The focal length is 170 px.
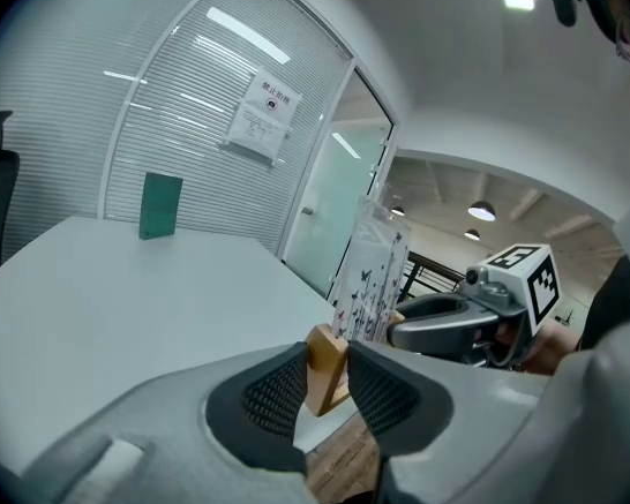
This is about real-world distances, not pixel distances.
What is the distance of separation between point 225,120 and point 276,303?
3.237 feet

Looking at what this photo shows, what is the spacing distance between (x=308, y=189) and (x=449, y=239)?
17.570ft

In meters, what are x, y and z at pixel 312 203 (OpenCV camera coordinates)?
(-0.048, -0.714, 2.519)

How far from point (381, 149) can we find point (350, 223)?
3.186 feet

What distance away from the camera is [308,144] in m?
1.15

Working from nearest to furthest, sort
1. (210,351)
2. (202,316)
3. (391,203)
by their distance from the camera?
(210,351) → (202,316) → (391,203)

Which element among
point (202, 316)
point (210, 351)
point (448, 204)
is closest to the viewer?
point (210, 351)

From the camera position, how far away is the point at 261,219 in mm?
1159

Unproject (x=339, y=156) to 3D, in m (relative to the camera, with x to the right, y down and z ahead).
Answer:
(0.322, -1.321, 2.211)

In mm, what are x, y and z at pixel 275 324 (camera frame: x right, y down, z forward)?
(-103, 183, 419)

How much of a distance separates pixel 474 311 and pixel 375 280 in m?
0.11

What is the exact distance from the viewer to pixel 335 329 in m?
0.11

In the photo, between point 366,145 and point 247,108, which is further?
point 366,145

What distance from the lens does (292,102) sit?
930mm

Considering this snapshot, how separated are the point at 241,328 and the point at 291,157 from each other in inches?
43.71

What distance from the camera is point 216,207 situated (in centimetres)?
93.8

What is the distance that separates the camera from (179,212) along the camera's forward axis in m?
0.81

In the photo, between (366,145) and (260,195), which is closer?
(260,195)

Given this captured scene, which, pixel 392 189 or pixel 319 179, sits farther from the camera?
pixel 392 189

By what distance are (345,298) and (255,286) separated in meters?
0.51

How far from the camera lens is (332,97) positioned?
42.74 inches

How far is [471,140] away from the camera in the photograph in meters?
1.25

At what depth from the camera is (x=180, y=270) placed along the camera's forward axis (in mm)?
487
